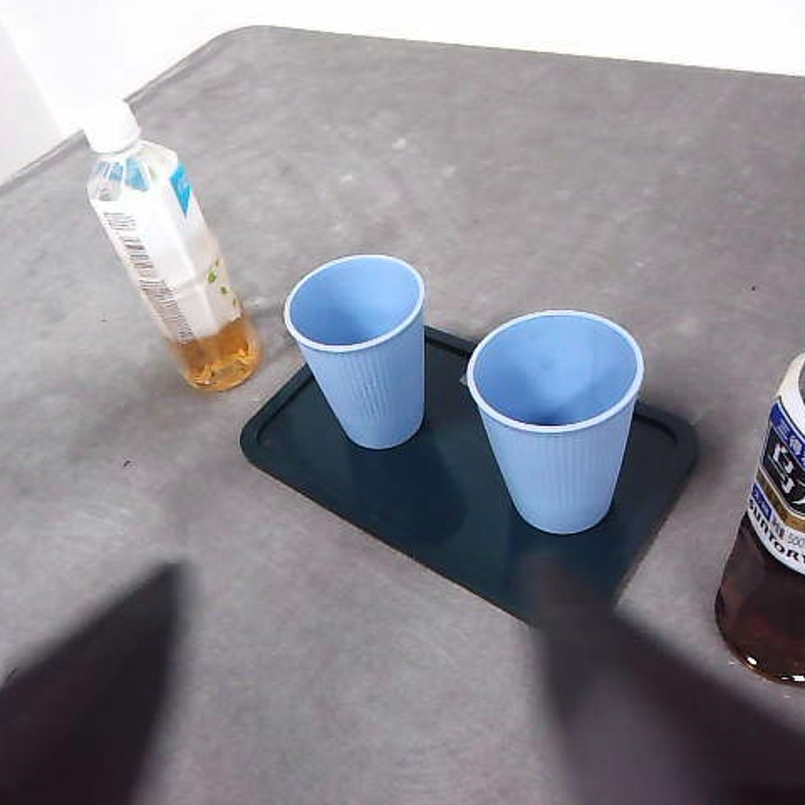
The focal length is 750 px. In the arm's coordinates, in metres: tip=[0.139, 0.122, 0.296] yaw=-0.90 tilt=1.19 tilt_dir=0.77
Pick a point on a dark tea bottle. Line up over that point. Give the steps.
Dark tea bottle: at (795, 602)
Spot straight below the gripper: below the picture
Error right in the picture ≈ 0.133 m
Error up in the picture ≈ 0.097 m
Picture right, in the arm's axes = (cos(yaw), sin(yaw)) = (cos(-0.90), sin(-0.90)) = (0.622, -0.783)
Picture up, in the arm's axes = (-sin(yaw), cos(yaw)) = (0.783, 0.622)
Move = error right × picture right + error up × picture up = 0.133 × (0.622, -0.783) + 0.097 × (0.783, 0.622) = (0.159, -0.044) m
Goal = tip + move = (0.139, 0.122) + (0.159, -0.044) = (0.298, 0.078) m
Length of the move = √(0.159² + (-0.044)²) = 0.165 m
Lined up already (within 0.02 m)? 0.165 ≥ 0.02, so no
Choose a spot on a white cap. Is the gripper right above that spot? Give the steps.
White cap: at (113, 129)
Spot straight below the gripper: below the picture
Error right in the picture ≈ -0.160 m
Error up in the picture ≈ 0.367 m
Picture right, in the arm's axes = (cos(yaw), sin(yaw)) = (cos(-0.90), sin(-0.90)) = (0.622, -0.783)
Picture up, in the arm's axes = (-sin(yaw), cos(yaw)) = (0.783, 0.622)
Move = error right × picture right + error up × picture up = -0.160 × (0.622, -0.783) + 0.367 × (0.783, 0.622) = (0.188, 0.354) m
Goal = tip + move = (0.139, 0.122) + (0.188, 0.354) = (0.327, 0.476) m
Length of the move = √(0.188² + 0.354²) = 0.401 m
Lined up (within 0.02 m)? 0.401 ≥ 0.02, so no
